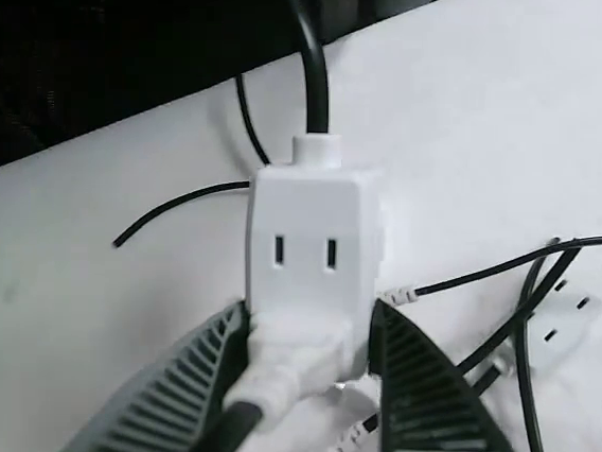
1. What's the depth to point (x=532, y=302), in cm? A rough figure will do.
23 centimetres.
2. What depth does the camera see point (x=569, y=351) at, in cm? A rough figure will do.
22 centimetres.
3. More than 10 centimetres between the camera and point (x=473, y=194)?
Yes.
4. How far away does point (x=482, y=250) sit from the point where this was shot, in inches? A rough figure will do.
11 inches.
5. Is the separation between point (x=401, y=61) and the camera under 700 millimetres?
Yes.
